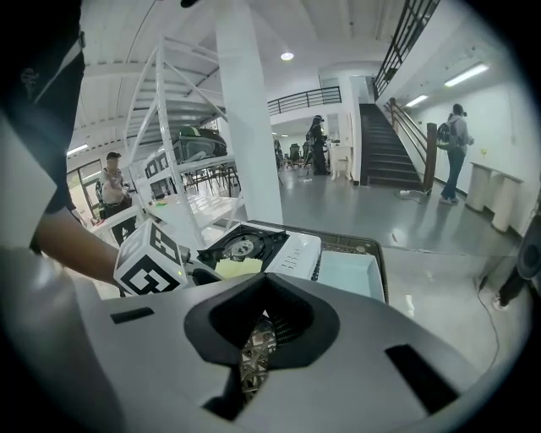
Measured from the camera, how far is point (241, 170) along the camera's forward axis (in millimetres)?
929

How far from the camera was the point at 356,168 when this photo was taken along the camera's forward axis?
7.037ft

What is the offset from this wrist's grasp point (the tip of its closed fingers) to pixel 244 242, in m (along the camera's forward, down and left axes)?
(0.301, 0.042, 0.069)

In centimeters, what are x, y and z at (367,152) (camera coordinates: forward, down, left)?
(191.9, -113.2, -185.9)

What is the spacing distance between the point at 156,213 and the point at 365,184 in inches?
136.99

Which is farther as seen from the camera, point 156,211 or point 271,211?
point 156,211

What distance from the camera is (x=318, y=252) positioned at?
0.343m

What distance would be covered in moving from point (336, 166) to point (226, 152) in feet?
9.394

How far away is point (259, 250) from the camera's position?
14.15 inches

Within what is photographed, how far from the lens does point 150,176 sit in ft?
3.696

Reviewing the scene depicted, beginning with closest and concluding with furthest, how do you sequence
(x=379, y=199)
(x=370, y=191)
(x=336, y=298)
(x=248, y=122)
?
(x=336, y=298), (x=248, y=122), (x=379, y=199), (x=370, y=191)

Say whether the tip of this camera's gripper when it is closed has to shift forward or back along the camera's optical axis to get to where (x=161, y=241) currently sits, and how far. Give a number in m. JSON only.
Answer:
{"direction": "forward", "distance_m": 0.031}

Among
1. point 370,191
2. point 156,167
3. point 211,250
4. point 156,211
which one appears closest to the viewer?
point 211,250

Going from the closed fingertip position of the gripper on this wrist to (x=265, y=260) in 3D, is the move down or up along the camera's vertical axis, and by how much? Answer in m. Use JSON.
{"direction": "down", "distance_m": 0.074}

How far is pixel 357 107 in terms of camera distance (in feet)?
5.260

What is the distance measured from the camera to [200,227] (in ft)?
2.672

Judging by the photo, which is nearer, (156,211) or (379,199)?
(156,211)

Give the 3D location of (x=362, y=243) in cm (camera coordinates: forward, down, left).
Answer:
(41.2, 11.6, -35.4)

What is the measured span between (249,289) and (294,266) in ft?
0.739

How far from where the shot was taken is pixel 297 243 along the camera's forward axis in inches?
13.97

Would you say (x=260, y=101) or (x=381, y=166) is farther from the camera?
(x=381, y=166)

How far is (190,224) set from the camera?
2.405 feet

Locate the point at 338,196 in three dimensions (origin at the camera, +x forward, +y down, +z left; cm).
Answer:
(207.9, -28.9, -123.8)

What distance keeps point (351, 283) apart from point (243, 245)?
13.08 inches

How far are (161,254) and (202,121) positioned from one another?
145.3 centimetres

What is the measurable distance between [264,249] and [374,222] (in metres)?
1.594

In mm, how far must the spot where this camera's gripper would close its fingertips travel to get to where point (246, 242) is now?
309
